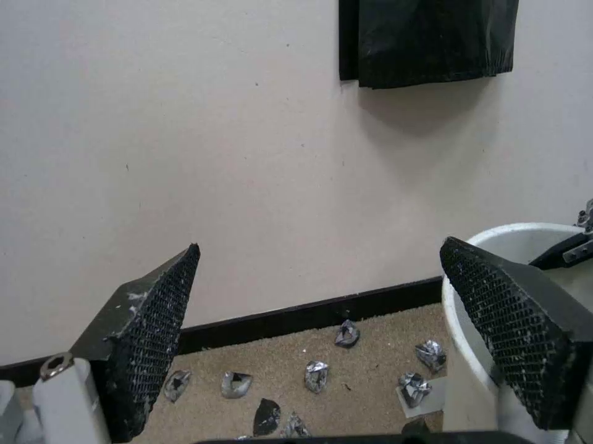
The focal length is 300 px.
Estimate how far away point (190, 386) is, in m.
0.651
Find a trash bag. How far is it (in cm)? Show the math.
Pixel: (412, 42)
Opposite edges: (340, 44), (513, 44)
Apparent span = 513 - 340 = 173 px
Physical span ≈ 29.4 cm
Distance = focal length × physical span / apparent span = 300 × 29.4 / 173 = 51.0 cm
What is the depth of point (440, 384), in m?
0.557
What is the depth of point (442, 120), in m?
0.577
